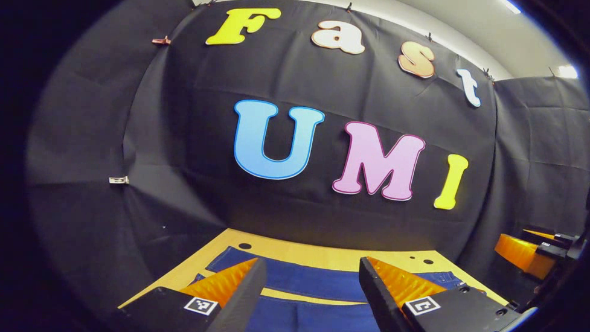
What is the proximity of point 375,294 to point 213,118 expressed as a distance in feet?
2.760

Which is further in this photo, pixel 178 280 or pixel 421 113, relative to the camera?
pixel 421 113

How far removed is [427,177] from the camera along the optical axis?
740 millimetres

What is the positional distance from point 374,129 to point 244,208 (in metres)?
0.688

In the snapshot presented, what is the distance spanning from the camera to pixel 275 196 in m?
0.807

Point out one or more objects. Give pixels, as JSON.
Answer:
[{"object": "jeans", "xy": [311, 322]}]

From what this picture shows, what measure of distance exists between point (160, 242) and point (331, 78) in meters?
1.152

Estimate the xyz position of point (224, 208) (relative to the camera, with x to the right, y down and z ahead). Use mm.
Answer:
(-335, 222, 846)

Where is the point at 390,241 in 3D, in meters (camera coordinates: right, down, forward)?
(0.470, 0.430, 0.810)

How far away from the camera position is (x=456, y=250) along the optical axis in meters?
0.787

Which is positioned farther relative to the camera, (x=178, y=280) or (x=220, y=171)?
(x=220, y=171)

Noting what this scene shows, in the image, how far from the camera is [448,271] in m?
0.581

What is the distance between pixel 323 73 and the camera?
0.713 m

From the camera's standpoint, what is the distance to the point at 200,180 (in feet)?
2.654

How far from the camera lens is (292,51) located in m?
0.691

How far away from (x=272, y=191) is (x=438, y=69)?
1.115 m

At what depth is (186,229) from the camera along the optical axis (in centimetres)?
79.7
